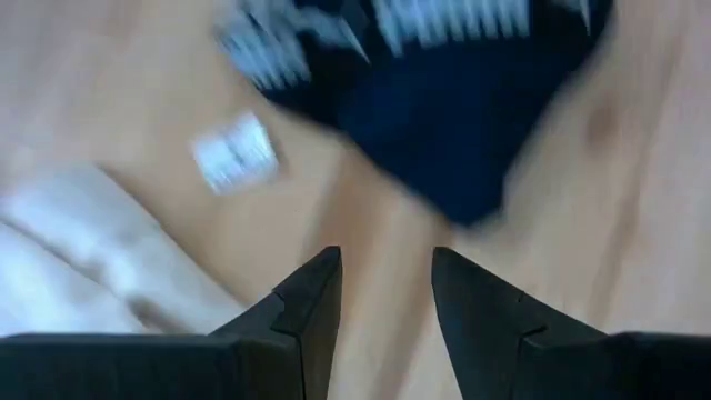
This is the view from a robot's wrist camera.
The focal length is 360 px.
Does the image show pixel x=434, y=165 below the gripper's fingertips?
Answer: no
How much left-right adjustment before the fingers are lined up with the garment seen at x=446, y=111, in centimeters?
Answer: 4.4 cm right
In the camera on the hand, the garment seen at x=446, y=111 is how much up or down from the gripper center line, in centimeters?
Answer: 3.3 cm up
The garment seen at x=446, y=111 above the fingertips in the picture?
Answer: yes
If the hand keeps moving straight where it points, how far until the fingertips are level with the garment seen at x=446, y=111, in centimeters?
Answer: around 13.3 cm
